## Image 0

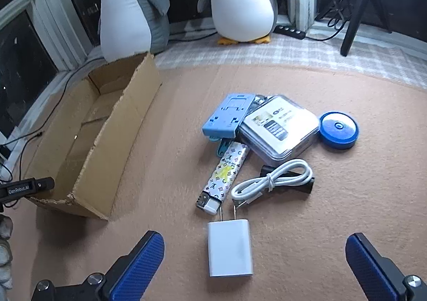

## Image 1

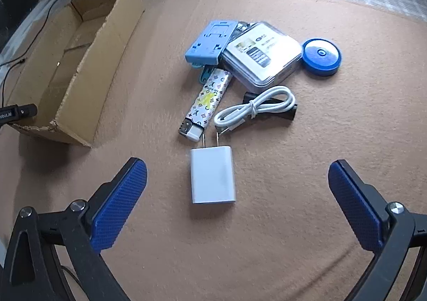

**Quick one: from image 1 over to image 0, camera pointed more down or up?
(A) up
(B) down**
A

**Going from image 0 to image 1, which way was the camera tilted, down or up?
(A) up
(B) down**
B

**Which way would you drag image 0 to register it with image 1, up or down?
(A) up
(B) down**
A

